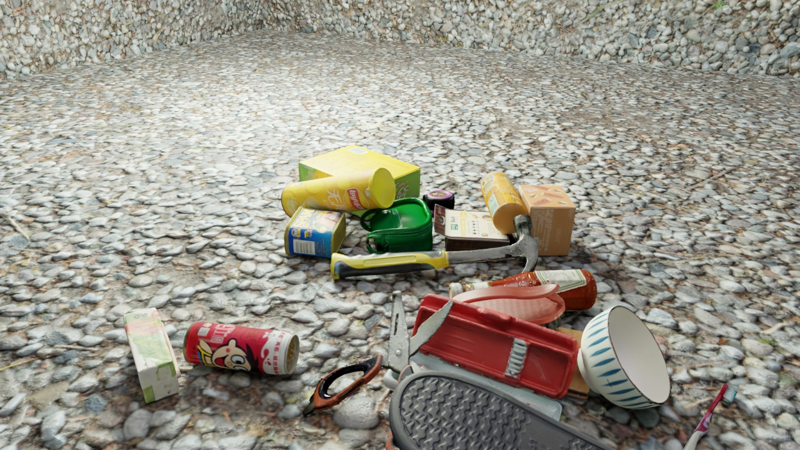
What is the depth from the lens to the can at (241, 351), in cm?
71.3
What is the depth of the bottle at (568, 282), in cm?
81.4
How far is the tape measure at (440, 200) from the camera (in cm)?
111.5
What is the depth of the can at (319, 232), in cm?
98.6
